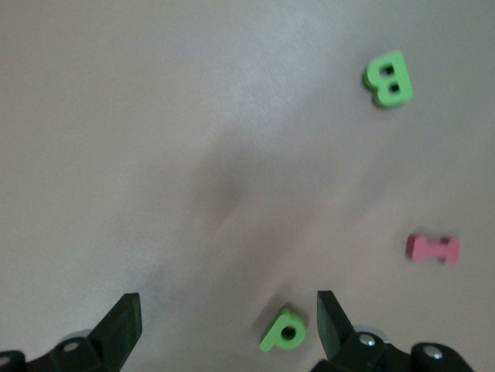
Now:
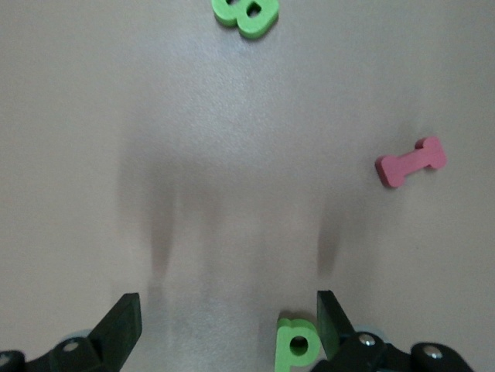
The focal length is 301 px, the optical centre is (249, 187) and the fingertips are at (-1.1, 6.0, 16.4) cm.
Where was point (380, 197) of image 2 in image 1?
[398, 260]
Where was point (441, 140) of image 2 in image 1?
[459, 244]
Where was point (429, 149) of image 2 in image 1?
[451, 247]
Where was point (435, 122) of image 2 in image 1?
[463, 230]
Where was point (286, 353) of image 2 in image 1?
[275, 337]
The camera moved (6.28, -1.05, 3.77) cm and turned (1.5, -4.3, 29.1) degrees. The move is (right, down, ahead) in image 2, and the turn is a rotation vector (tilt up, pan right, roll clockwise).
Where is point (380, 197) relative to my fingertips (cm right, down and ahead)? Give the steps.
In image 1: (398, 260)
Lens distortion: small
With the camera's turn undone = (398, 260) rotated by (-1.5, 4.3, -29.1) degrees = (447, 180)
Parallax in x = 447 − 380 = 67 px
Pixels from centre = 447 − 249 = 198 px
Depth = (focal length × move right − pixels from centre × move ahead) / parallax = (301 × 6.28 − 198 × 3.77) / 67 = (1890.28 − 746.46) / 67 = 1143.82 / 67 = 17.1 cm
Right of the camera = (x − centre x) × depth / focal length = (380 − 249) × 17.1 / 301 = 7.4 cm
Down from the camera = (y − centre y) × depth / focal length = (197 − 187) × 17.1 / 301 = 0.6 cm
Offset = (right, down, depth) − fingertips = (7.4, 0.6, 17.1) − (-1.1, 6.0, 16.4) = (8.5, -5.4, 0.7) cm
Between the fingers? no
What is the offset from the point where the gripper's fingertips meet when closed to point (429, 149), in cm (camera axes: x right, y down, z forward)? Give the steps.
In image 1: (451, 247)
Lens distortion: small
With the camera's turn undone = (451, 247) rotated by (-1.5, 4.3, -29.1) degrees = (491, 140)
Parallax in x = 491 − 429 = 62 px
Pixels from centre = 491 − 249 = 242 px
Depth = (focal length × move right − pixels from centre × move ahead) / parallax = (301 × 6.28 − 242 × 3.77) / 62 = (1890.28 − 912.34) / 62 = 977.94 / 62 = 15.8 cm
Right of the camera ≈ 9.6 cm
Down from the camera ≈ -2.0 cm
Offset = (right, down, depth) − fingertips = (9.6, -2.0, 15.8) − (-1.1, 6.0, 16.4) = (10.7, -8.0, -0.6) cm
Between the fingers? no
